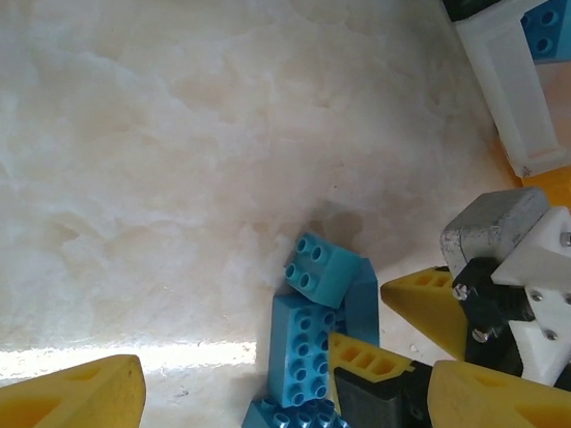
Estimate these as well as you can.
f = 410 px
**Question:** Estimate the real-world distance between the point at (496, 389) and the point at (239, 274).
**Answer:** 16.3 cm.

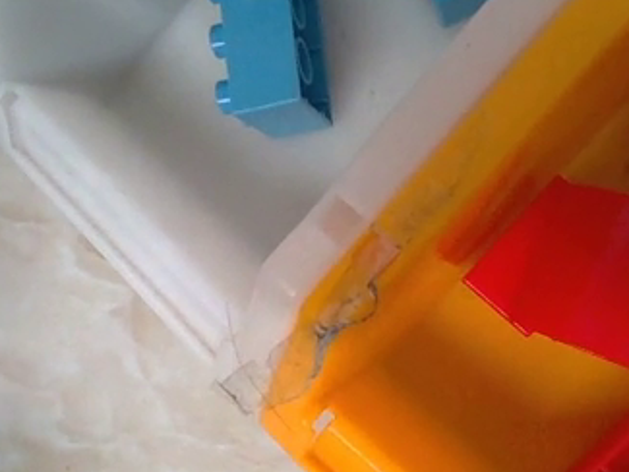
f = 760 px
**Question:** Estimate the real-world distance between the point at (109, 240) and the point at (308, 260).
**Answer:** 8.2 cm.

